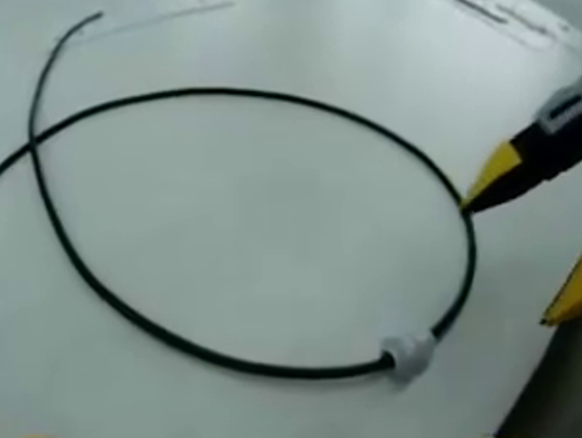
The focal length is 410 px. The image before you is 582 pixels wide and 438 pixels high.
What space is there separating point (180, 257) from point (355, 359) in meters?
0.120

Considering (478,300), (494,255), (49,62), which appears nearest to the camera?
(478,300)

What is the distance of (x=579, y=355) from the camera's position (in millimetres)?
234

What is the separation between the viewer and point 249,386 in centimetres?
19.3

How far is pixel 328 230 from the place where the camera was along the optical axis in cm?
27.4

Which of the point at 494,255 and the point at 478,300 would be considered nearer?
the point at 478,300

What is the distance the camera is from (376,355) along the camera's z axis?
0.216 m

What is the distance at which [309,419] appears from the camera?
186 mm

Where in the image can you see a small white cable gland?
[411,357]

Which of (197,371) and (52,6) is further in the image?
(52,6)

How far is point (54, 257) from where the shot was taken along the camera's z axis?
22.3cm

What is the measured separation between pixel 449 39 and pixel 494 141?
32.2 cm

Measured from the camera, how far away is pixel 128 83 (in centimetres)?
36.6

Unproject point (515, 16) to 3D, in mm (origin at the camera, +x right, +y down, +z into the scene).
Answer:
(682, -629, 990)

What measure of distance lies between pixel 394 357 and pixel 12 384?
0.679 feet

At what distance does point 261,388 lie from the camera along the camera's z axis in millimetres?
193

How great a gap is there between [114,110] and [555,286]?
40.5 centimetres

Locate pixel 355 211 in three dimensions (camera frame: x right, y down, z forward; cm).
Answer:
(4.6, -0.6, 29.0)
